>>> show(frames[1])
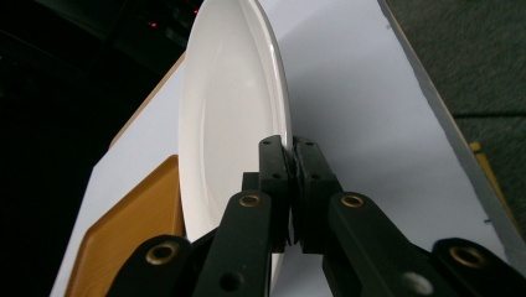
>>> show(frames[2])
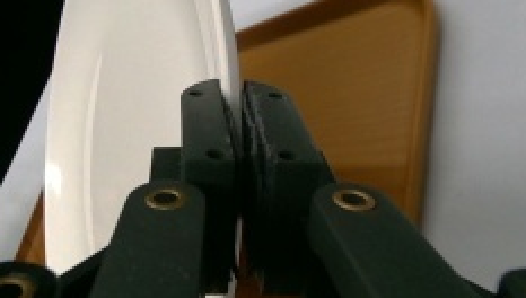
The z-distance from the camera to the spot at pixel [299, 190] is 8.0 cm.
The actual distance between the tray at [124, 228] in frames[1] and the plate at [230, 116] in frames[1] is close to 27.2 cm.
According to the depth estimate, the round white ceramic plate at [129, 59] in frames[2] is 20.8 cm from the camera.
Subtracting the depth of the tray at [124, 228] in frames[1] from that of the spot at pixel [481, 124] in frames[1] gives 26.3 cm.
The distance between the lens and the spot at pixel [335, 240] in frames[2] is 6.7 cm.
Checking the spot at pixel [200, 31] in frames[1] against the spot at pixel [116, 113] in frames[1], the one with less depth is the spot at pixel [200, 31] in frames[1].
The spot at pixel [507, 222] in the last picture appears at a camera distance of 16.2 cm.
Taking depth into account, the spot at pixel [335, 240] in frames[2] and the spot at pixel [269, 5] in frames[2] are 27.2 cm apart.
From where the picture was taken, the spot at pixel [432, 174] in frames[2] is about 18.9 cm away.
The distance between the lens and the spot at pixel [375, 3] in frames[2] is 24.1 cm.
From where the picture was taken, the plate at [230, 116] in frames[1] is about 21.2 cm away.
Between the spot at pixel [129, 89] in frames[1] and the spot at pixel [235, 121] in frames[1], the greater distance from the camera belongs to the spot at pixel [129, 89] in frames[1].
